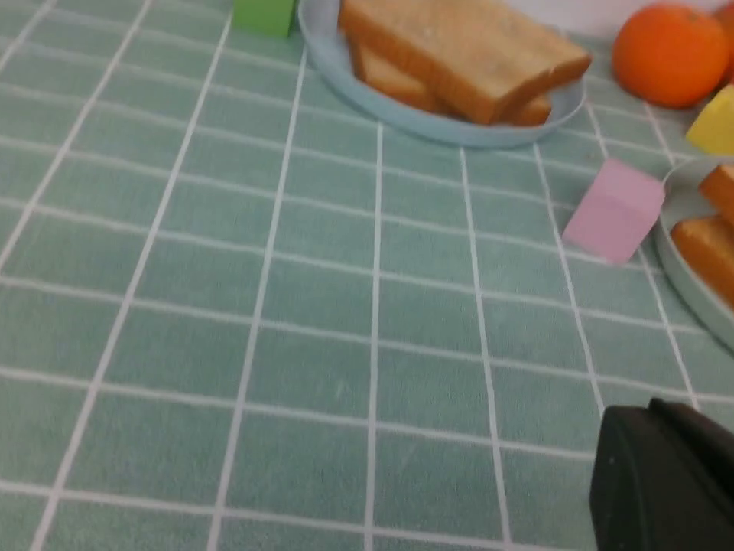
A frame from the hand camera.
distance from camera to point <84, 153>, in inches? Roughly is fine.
12
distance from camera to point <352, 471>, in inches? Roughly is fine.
9
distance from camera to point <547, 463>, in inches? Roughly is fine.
10
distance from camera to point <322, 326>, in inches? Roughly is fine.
11
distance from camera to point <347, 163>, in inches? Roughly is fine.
14
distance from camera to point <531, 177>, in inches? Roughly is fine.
15
